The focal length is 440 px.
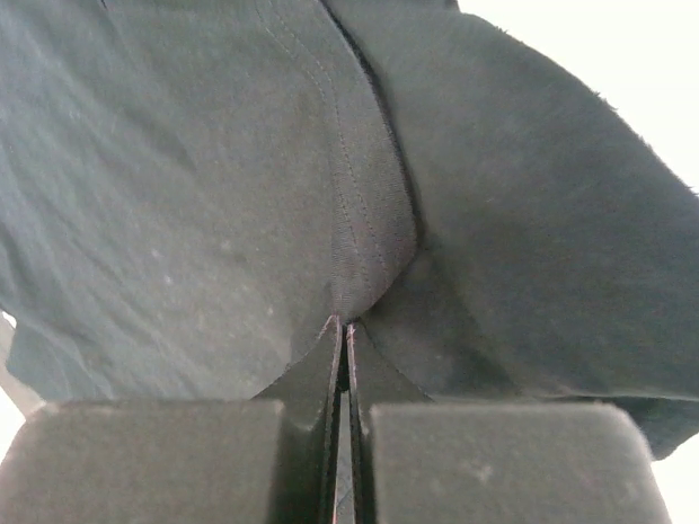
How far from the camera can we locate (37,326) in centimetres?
35.8

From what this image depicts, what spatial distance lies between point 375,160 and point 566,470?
11.6cm

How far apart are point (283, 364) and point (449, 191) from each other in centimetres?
12.8

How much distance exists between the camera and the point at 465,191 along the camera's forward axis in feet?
0.415

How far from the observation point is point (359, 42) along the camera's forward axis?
133 millimetres

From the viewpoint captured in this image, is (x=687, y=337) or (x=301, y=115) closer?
(x=687, y=337)

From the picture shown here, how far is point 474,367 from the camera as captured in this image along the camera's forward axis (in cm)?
14.8

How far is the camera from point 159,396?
0.978ft

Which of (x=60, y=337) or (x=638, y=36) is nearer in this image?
(x=638, y=36)

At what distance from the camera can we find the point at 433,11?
0.399ft

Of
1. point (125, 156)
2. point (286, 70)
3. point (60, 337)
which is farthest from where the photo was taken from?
point (60, 337)

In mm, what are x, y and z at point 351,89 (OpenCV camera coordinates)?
(1, -53, 136)

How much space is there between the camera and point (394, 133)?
0.440 ft

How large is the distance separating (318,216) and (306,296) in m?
0.038

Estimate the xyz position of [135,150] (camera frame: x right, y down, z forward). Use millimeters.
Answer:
(-104, -54, 214)

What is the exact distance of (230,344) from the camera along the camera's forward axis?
0.234 m

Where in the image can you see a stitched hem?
[365, 275]

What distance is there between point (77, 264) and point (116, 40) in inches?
6.16
